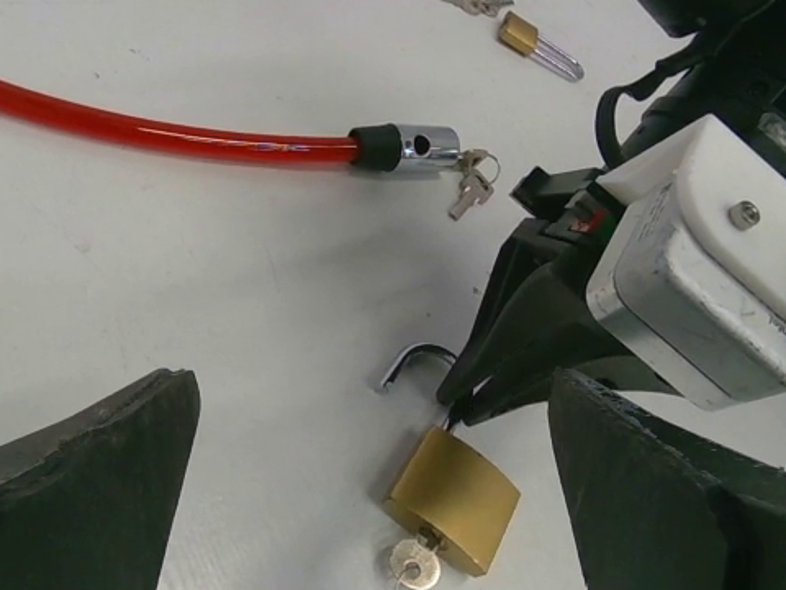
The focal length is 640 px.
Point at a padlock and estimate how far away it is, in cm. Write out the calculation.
Pixel: (451, 495)
Endpoints: (405, 468), (503, 534)
Span in pixels = sqrt((503 - 405)^2 + (534 - 468)^2) = 118 px
Real span ≈ 4.6 cm
Distance from the camera = focal length * real span / span in pixels = 640 * 4.6 / 118 = 24.9 cm
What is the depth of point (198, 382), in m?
0.246
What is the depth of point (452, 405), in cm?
28.2
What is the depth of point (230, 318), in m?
0.265
